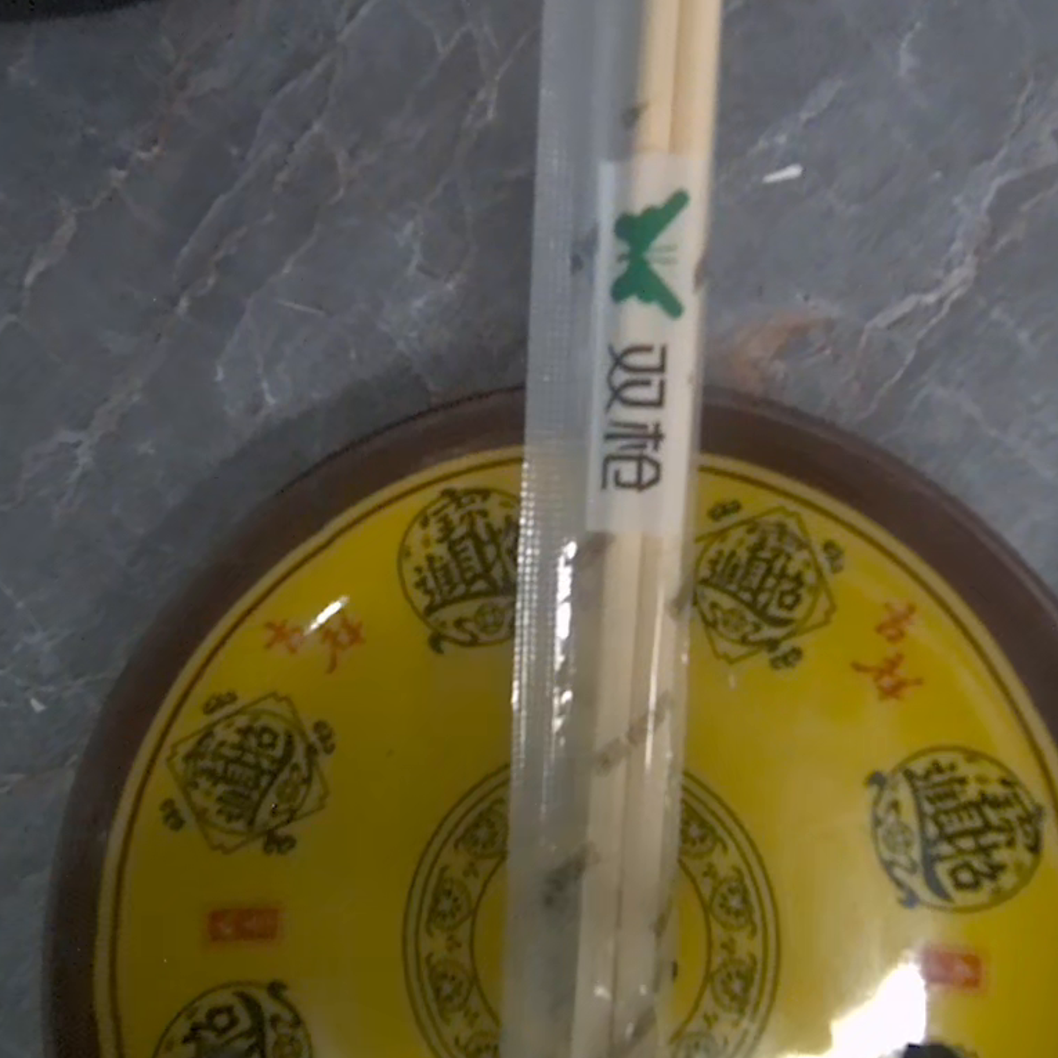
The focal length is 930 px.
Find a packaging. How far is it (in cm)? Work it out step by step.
Location: (609, 936)
Endpoints: (518, 594), (685, 601)
Apparent size = √((685 − 518)² + (601 − 594)²) = 167 px
Physical size ≈ 2.1 cm
Depth = focal length × physical size ÷ apparent size = 930 × 2.1 ÷ 167 = 11.7 cm
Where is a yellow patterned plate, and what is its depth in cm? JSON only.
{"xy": [923, 833], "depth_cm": 13.3}
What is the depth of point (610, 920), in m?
0.12
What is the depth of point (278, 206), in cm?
14.0
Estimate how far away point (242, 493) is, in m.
0.14
